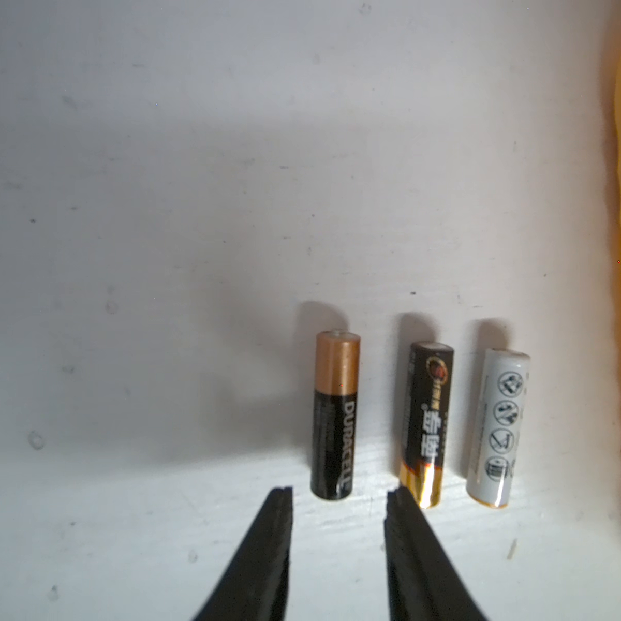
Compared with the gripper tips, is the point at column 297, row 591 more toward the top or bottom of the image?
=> Bottom.
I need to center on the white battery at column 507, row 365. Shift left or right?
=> Right.
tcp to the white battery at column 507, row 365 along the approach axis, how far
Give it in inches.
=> 1.1 inches.
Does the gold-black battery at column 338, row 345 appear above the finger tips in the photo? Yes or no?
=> Yes.
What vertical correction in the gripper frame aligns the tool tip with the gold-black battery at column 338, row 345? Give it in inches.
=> Up 1.2 inches.
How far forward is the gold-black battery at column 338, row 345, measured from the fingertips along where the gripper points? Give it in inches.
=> 1.0 inches.
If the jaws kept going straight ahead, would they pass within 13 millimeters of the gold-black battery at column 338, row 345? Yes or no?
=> No.
